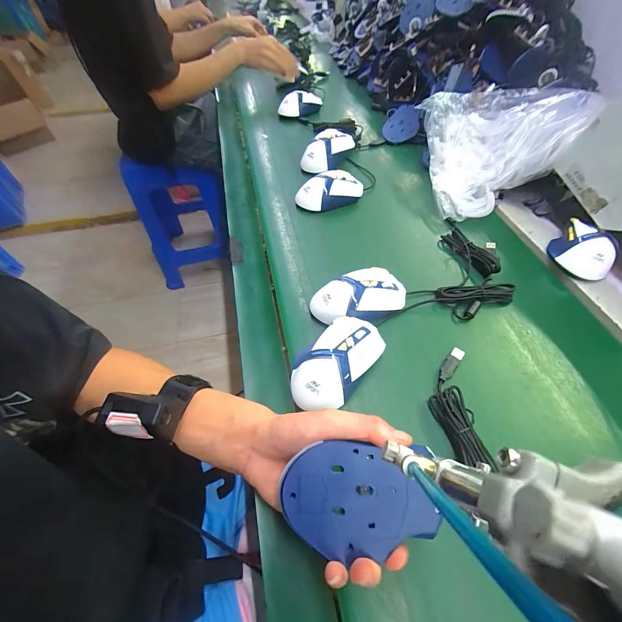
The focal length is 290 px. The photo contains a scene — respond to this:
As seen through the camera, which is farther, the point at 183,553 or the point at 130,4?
the point at 130,4

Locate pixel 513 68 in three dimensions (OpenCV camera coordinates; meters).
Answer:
(0.429, -0.513, 0.616)

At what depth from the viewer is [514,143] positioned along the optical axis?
484 mm

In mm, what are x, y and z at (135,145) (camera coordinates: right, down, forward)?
(-606, -573, 1007)

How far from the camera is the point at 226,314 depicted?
4.361 ft

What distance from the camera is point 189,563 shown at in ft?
1.137

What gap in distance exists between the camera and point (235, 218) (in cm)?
50.6

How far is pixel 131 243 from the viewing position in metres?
1.682

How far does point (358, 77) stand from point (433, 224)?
83.5 centimetres

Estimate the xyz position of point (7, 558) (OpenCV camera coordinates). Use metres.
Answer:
(-0.206, 0.168, 0.198)

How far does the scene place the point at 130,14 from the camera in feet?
2.665

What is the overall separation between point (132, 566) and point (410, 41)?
1221 mm

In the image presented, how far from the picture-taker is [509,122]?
22.39 inches

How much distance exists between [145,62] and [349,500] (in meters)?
1.146

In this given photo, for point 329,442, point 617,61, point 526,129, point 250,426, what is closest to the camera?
point 329,442

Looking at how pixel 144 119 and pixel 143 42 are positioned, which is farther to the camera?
pixel 144 119

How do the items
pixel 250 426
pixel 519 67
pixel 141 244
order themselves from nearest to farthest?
pixel 250 426 → pixel 519 67 → pixel 141 244

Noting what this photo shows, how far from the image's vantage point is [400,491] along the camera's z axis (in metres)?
0.203

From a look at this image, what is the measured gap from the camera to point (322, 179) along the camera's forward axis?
503 mm

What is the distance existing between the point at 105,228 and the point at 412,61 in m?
1.912

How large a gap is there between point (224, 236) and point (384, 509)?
4.389 feet

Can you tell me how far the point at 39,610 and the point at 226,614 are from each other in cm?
22.6

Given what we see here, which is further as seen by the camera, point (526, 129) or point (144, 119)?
point (144, 119)
